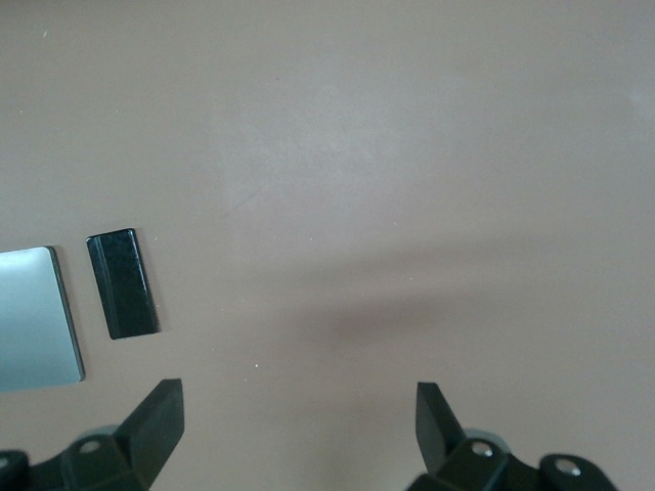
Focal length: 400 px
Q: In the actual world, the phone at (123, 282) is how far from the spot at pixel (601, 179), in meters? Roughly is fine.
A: About 0.68 meters
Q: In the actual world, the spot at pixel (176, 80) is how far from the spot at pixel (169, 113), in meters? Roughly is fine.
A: About 0.04 meters
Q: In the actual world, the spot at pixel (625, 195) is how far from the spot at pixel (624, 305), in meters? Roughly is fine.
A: About 0.15 meters
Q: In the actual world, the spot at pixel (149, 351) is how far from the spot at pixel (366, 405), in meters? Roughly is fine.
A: About 0.33 meters
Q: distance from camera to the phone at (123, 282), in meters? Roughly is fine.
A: About 0.58 meters
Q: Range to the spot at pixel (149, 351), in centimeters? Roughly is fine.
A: About 59 centimeters
